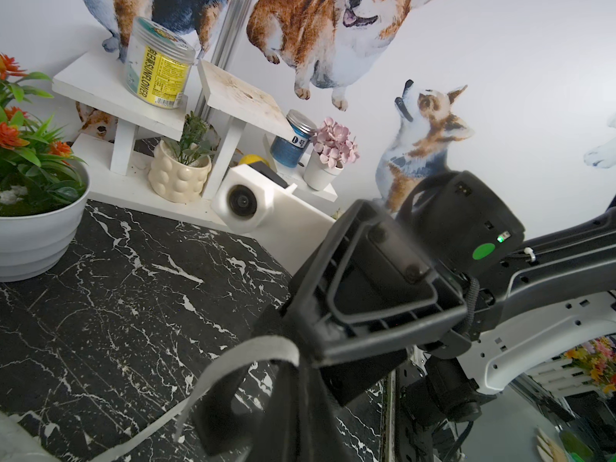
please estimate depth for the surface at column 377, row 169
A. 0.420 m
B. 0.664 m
B.
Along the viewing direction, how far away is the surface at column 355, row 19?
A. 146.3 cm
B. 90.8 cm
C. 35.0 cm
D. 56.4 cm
D.
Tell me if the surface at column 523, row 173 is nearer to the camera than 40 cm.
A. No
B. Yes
A.
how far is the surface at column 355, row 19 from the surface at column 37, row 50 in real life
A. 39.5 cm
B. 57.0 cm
B.
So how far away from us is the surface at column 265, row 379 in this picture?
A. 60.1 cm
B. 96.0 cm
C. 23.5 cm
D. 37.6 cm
D.
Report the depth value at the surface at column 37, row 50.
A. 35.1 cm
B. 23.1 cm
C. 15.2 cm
A.
